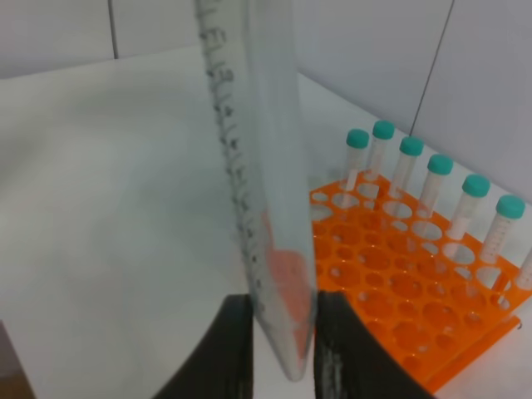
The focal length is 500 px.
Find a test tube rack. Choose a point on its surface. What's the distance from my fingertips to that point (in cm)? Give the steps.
Where the fingertips would meet: at (278, 325), depth ≈ 12.0 cm
Test tube rack: at (421, 301), depth ≈ 39.4 cm
Forward = object depth - fingertip depth = 39.4 - 12.0 = 27.4 cm
Right of the fingertips ≈ 11.7 cm
Down from the fingertips ≈ 4.9 cm
Straight-line distance = √(forward² + right² + down²) = √(27.4² + 11.7² + 4.9²) = 30.2 cm
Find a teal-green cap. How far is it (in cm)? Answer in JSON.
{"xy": [510, 205], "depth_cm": 40.8}
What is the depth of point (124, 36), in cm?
84.2
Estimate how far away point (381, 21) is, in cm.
72.8
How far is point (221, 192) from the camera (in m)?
0.569
